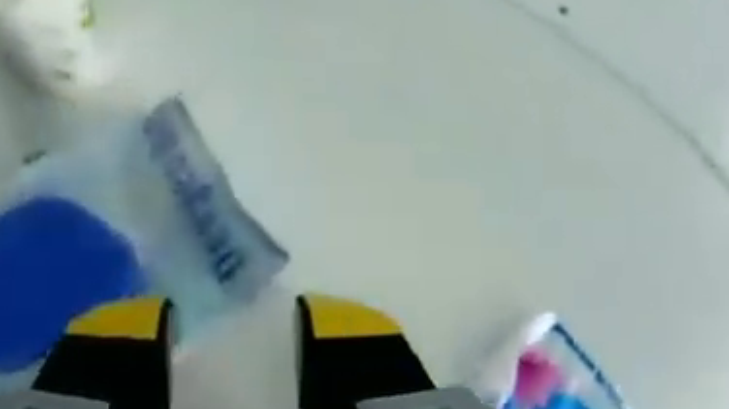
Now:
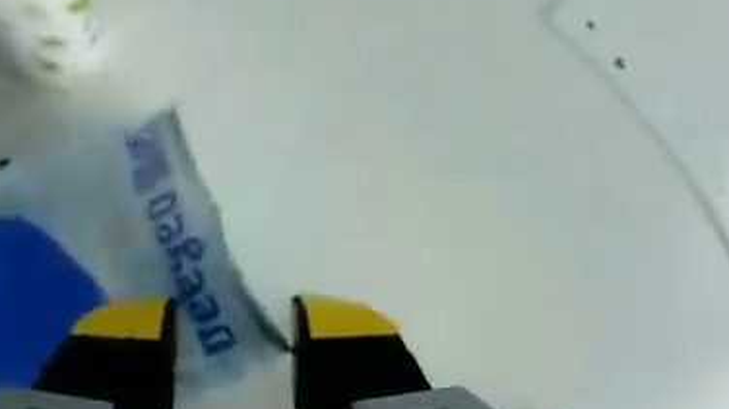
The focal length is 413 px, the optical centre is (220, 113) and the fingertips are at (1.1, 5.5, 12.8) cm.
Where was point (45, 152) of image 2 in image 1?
[72, 143]
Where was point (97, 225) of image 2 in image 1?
[123, 194]
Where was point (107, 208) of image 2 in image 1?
[130, 179]
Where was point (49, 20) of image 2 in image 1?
[63, 36]
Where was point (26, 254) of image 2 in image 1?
[64, 227]
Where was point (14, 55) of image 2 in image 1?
[32, 68]
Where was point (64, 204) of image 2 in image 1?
[93, 183]
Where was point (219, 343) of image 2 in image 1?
[230, 267]
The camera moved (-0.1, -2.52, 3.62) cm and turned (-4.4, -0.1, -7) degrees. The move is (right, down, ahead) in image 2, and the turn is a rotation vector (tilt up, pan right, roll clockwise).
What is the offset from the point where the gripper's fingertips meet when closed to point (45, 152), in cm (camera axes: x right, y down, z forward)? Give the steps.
In image 1: (72, 143)
Lens distortion: small
Without the rotation = (72, 143) rotated by (4.4, 0.1, 7) degrees = (72, 93)
Parallax in y = 93 - 152 = -59 px
Pixels from centre = 93 - 113 = -20 px
Depth = (focal length * move down - pixels from centre * move ahead) / parallax = (413 * (-2.52) - (-20) * 3.62) / (-59) = (-1040.76 - (-72.4)) / (-59) = -968.36 / (-59) = 16.4 cm
Right of the camera: about -7.5 cm
Down from the camera: about 1.6 cm
Offset = (right, down, depth) - fingertips = (-7.5, 1.6, 16.4) - (1.1, 5.5, 12.8) = (-8.6, -3.9, 3.6) cm
Would the fingertips close on that exact spot? no
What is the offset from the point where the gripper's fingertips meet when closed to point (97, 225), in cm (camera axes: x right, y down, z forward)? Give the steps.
In image 1: (123, 194)
Lens distortion: small
Without the rotation = (123, 194) rotated by (4.4, 0.1, 7) degrees = (118, 149)
Parallax in y = 149 - 225 = -76 px
Pixels from centre = 149 - 113 = 36 px
Depth = (focal length * move down - pixels from centre * move ahead) / parallax = (413 * (-2.52) - 36 * 3.62) / (-76) = (-1040.76 - 130.32) / (-76) = -1171.08 / (-76) = 15.4 cm
Right of the camera: about -4.9 cm
Down from the camera: about 4.5 cm
Offset = (right, down, depth) - fingertips = (-4.9, 4.5, 15.4) - (1.1, 5.5, 12.8) = (-6.0, -1.0, 2.6) cm
Would the fingertips close on that exact spot? no
